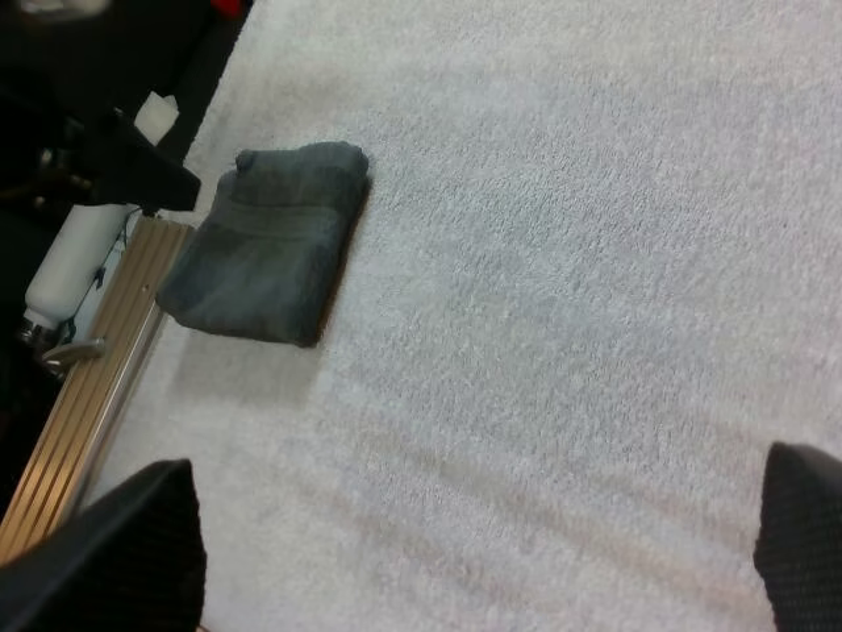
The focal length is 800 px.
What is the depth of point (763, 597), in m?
0.345
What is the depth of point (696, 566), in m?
0.365
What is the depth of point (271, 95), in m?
0.688
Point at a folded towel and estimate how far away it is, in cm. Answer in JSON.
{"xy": [269, 244], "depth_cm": 58.0}
